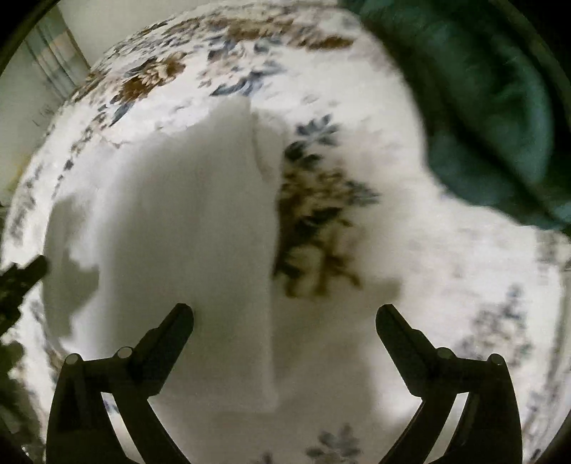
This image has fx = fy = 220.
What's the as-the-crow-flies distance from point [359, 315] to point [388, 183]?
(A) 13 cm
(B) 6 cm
A
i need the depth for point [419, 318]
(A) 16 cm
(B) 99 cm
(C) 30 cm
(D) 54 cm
A
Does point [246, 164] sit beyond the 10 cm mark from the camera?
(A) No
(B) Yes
B
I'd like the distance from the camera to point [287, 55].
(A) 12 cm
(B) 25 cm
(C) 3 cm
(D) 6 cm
B
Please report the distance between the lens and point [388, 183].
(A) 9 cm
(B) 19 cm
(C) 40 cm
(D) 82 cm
B
